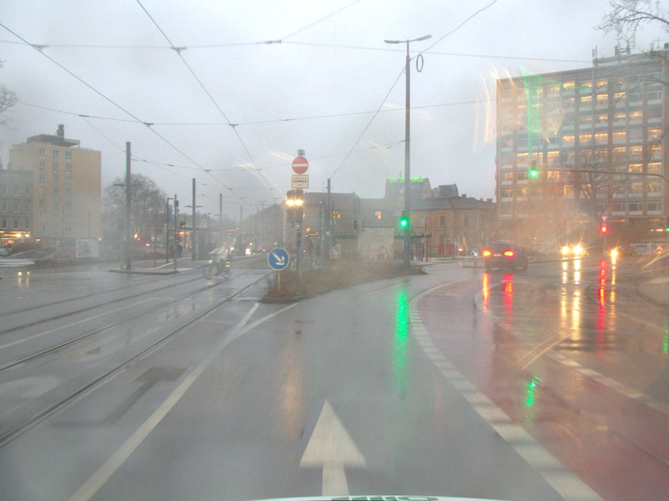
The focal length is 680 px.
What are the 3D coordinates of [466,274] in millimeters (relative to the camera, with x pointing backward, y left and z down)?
(-45558, -8915, 1564)

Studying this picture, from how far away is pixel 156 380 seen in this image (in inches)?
311

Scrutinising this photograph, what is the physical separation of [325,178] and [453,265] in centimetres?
2434

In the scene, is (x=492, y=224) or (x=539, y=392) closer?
(x=539, y=392)

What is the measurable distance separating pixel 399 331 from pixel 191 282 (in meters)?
5.84

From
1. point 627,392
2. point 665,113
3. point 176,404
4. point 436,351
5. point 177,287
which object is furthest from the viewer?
point 665,113

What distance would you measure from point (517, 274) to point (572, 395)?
38.6m

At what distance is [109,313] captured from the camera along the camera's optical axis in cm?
1589

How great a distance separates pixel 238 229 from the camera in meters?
18.8

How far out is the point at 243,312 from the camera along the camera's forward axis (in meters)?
18.7

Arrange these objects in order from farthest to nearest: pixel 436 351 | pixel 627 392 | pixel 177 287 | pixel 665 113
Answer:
1. pixel 665 113
2. pixel 177 287
3. pixel 436 351
4. pixel 627 392

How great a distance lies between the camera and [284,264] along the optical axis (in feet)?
61.9

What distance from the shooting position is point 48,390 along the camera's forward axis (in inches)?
293

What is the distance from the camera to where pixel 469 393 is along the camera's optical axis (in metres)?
7.45

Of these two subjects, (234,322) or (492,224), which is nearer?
(234,322)

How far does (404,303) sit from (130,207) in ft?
84.7

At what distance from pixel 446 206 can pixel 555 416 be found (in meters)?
39.9

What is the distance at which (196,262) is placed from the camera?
61.0ft

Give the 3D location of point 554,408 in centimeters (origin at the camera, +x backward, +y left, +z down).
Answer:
(-679, -223, 152)

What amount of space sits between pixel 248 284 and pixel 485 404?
1246cm

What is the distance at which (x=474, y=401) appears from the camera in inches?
283

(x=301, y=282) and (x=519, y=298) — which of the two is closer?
(x=301, y=282)

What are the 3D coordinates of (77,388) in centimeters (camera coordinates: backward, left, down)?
(-751, 283, 145)
